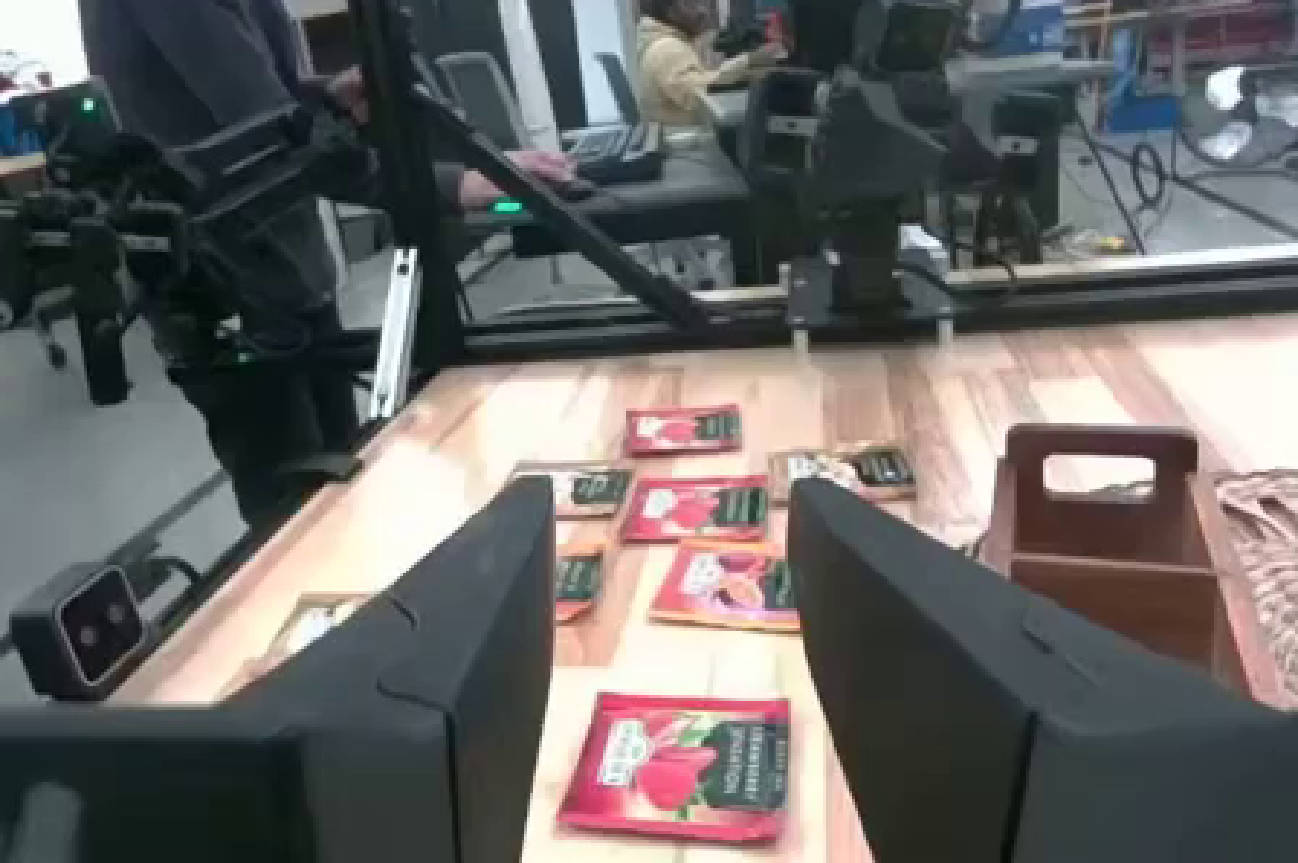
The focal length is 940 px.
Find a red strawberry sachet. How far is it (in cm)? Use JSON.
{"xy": [679, 777], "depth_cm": 32.8}
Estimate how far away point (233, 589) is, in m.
0.50
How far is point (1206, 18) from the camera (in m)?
4.35
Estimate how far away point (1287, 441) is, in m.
0.49
